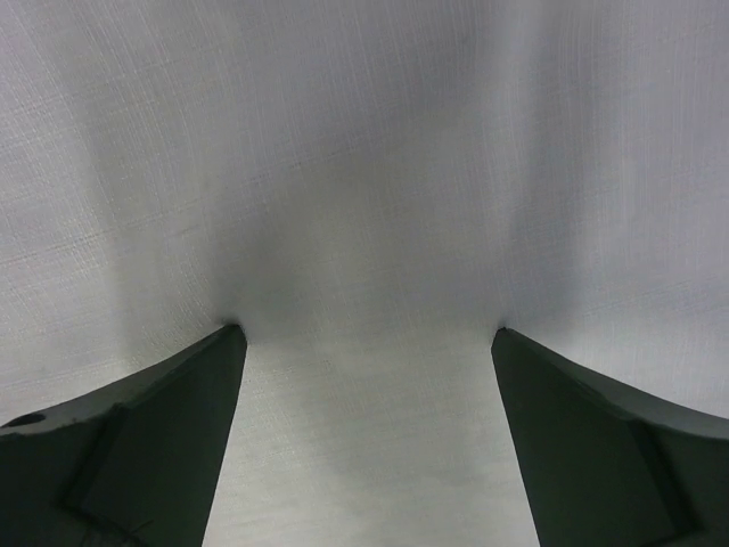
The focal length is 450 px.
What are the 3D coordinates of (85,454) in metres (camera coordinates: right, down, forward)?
(-0.044, 0.027, 0.068)

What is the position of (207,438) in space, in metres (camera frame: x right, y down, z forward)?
(-0.043, 0.042, 0.118)

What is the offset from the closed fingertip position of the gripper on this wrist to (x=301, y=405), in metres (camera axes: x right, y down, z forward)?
(-0.024, 0.028, 0.018)

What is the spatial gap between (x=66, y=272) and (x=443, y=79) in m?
0.130

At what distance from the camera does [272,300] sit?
0.483 ft

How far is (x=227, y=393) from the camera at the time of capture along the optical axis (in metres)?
0.133

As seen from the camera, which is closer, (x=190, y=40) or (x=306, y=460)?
(x=190, y=40)

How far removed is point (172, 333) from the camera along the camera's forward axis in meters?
0.152

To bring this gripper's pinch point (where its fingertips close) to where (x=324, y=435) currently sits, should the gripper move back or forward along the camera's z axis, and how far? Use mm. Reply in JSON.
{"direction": "forward", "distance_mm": 25}

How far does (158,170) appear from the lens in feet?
0.419

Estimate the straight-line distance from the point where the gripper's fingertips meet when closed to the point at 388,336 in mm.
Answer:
10

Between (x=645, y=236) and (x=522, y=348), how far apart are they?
0.059 meters

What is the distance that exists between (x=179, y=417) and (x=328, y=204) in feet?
0.230

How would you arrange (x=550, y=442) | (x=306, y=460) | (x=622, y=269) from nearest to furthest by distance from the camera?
(x=550, y=442), (x=622, y=269), (x=306, y=460)

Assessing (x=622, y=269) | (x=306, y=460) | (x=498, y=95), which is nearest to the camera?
(x=498, y=95)

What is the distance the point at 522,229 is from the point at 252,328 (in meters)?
0.094

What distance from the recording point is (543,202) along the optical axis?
13.4cm

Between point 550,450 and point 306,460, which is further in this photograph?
point 306,460

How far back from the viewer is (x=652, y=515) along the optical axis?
6.6 centimetres

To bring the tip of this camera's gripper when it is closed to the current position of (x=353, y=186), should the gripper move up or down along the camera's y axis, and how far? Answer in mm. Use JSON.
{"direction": "up", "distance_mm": 46}

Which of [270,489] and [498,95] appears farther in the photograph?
[270,489]

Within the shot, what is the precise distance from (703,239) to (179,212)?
6.45 inches

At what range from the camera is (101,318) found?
0.149m

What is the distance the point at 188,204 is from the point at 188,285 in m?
0.027

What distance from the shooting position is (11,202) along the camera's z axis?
131 millimetres

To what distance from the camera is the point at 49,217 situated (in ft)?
0.437

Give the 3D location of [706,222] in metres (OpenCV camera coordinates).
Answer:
(0.106, -0.017, 0.138)
